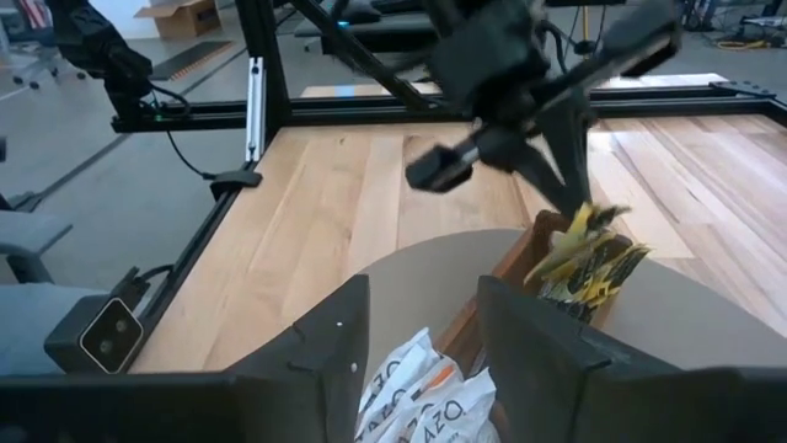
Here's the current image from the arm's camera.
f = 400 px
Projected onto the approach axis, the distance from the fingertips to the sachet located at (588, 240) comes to 13.2cm.
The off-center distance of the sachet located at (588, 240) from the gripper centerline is 11.3cm right.
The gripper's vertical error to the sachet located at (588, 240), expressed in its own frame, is 4.1cm down.
